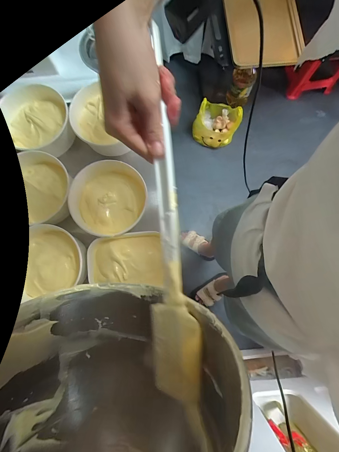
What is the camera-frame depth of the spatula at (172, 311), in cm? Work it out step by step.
Opposite edges: (158, 28), (177, 399)
True size across the view: about 41.2 cm
Size in the image = sqrt((177 - 158)^2 + (399 - 28)^2) = 371 px
Focal length: about 210 px
Distance = focal length * true size / size in the image = 210 * 41.2 / 371 = 23.3 cm
